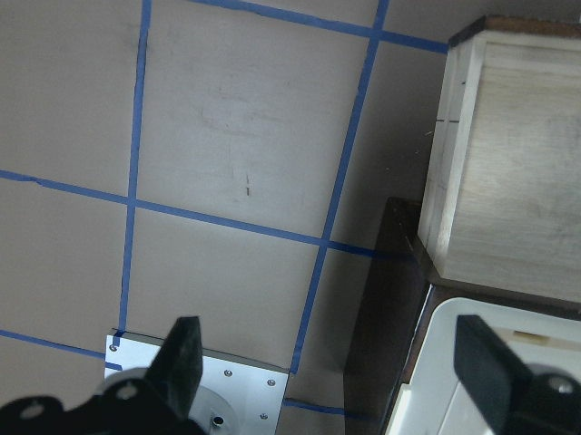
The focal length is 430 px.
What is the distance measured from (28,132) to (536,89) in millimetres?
525

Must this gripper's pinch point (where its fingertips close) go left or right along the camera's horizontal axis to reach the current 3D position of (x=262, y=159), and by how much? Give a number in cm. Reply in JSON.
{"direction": "left", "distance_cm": 5.1}

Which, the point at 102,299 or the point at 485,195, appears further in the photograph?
the point at 102,299

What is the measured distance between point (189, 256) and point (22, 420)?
45.0 centimetres

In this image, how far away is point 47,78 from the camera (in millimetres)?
469

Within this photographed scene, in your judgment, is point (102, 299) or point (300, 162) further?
point (102, 299)

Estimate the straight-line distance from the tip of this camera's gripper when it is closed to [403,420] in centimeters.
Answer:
20.5

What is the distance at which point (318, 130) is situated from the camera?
466mm

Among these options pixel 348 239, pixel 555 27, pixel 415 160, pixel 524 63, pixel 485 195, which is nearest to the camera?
pixel 555 27

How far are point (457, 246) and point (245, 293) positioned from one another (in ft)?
0.919

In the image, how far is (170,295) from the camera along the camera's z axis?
1.812 feet

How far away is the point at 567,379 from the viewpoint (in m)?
0.100

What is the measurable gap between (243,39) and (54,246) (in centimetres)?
35.2

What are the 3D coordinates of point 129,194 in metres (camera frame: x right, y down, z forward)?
(-0.201, -0.026, 0.509)

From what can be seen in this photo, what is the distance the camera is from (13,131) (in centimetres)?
49.4

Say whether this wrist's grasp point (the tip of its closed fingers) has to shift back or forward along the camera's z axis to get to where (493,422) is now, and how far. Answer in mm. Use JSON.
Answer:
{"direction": "back", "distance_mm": 45}

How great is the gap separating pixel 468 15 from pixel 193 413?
560mm

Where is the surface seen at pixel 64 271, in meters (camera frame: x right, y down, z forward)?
(-0.304, 0.072, 0.553)

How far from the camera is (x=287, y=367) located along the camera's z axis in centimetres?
57.6

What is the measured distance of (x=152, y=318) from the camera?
56.7cm

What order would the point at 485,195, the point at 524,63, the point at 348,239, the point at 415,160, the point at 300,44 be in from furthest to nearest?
the point at 348,239 > the point at 415,160 > the point at 300,44 > the point at 485,195 > the point at 524,63

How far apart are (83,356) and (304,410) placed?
322mm

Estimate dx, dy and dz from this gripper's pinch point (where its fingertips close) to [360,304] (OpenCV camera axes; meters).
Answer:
(0.068, 0.073, 0.372)

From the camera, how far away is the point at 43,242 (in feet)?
1.774

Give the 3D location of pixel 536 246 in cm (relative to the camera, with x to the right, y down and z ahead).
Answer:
(20.2, 2.5, 35.8)

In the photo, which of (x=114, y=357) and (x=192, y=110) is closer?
(x=192, y=110)

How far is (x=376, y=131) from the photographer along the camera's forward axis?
0.462 m
